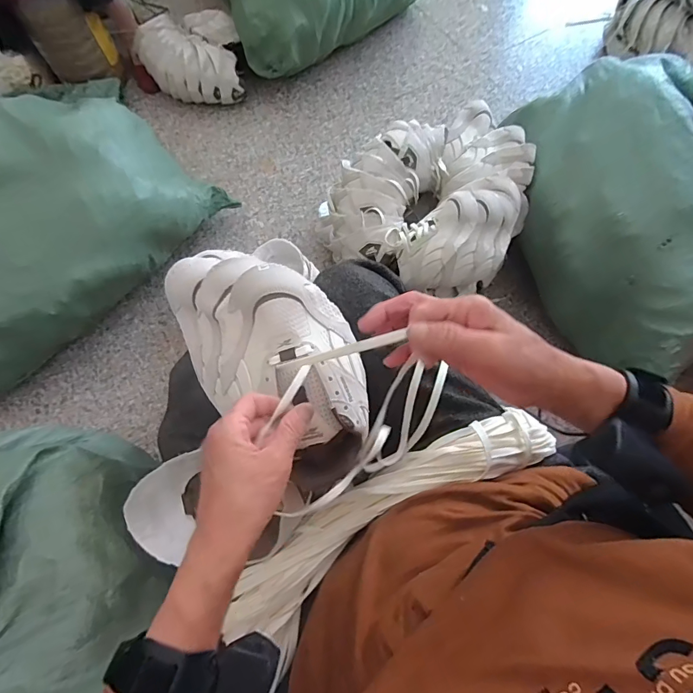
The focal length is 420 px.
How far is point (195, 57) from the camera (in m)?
1.16
